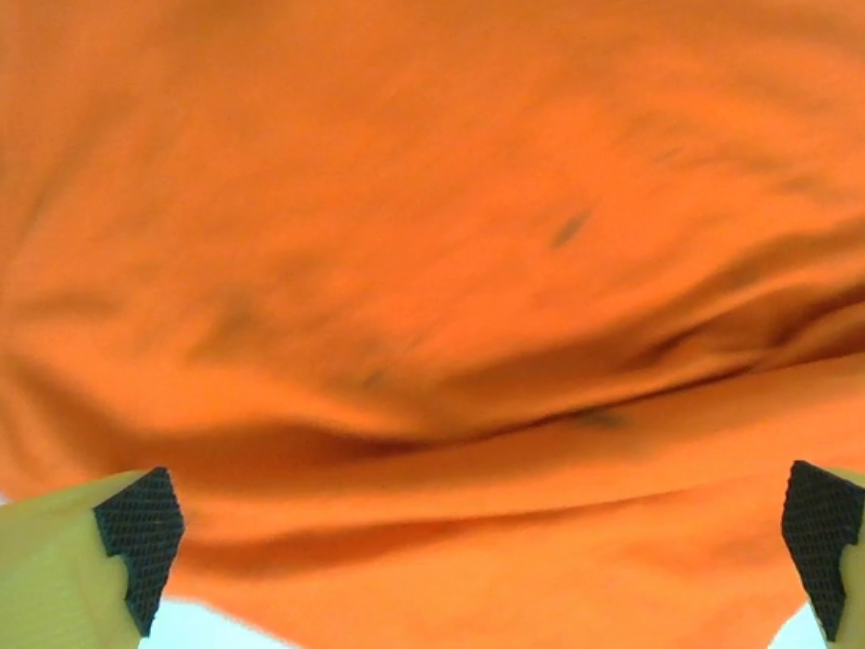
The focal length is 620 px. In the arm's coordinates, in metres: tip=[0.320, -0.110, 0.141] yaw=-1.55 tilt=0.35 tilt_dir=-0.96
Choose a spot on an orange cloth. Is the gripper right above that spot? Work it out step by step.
Orange cloth: pixel (478, 252)
Going straight down, the gripper lands at: (367, 282)
Error right in the picture ≈ 0.040 m
Error up in the picture ≈ 0.007 m
Picture right, in the arm's axes = (cos(yaw), sin(yaw)) = (cos(-1.55), sin(-1.55)) = (0.021, -1.000)
Picture up, in the arm's axes = (-sin(yaw), cos(yaw)) = (1.000, 0.021)
Move = error right · picture right + error up · picture up = 0.040 · (0.021, -1.000) + 0.007 · (1.000, 0.021) = (0.008, -0.040) m
Target = tip + move = (0.320, -0.110) + (0.008, -0.040) = (0.328, -0.150) m
Length of the move = √(0.008² + (-0.040)²) = 0.041 m
Lined up (within 0.02 m)? 0.041 ≥ 0.02, so no
